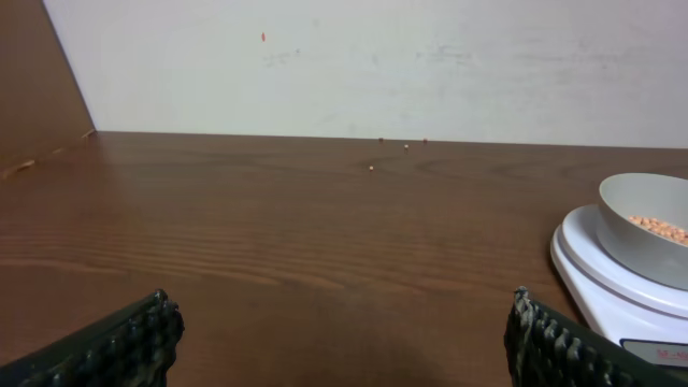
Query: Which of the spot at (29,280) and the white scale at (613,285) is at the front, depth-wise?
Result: the white scale at (613,285)
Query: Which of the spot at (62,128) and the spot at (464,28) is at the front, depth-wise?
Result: the spot at (464,28)
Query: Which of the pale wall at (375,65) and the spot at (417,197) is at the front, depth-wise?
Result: the spot at (417,197)
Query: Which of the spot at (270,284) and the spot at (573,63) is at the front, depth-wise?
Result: the spot at (270,284)
